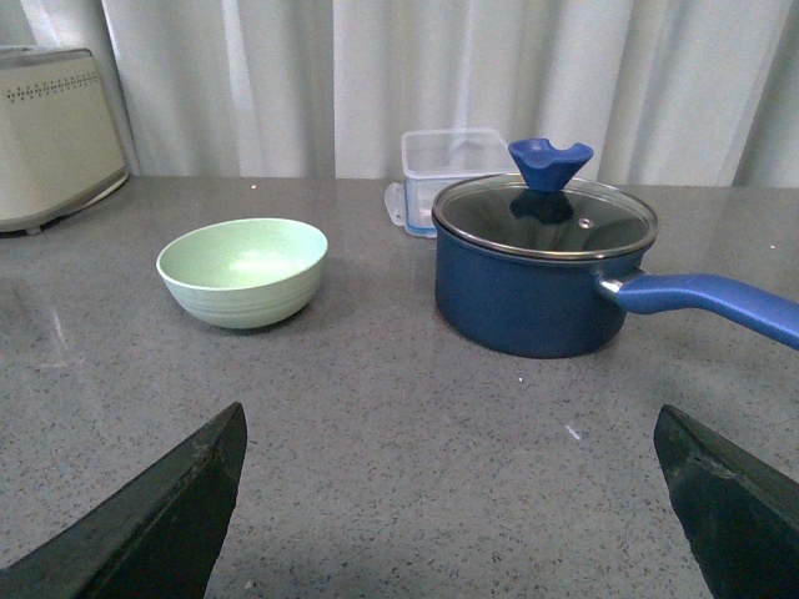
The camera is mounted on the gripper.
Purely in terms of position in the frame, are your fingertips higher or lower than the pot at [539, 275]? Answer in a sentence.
In the frame, the fingertips appear lower than the pot at [539, 275].
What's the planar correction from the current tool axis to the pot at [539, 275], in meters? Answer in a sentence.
The sideways and vertical offset from the gripper's axis to the pot at [539, 275] is 0.084 m to the right and 0.078 m down.
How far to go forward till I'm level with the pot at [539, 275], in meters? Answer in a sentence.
The remaining forward travel before the fingers are even with the pot at [539, 275] is 0.220 m.
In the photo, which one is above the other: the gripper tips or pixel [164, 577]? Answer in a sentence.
In the photo, the gripper tips are above pixel [164, 577].
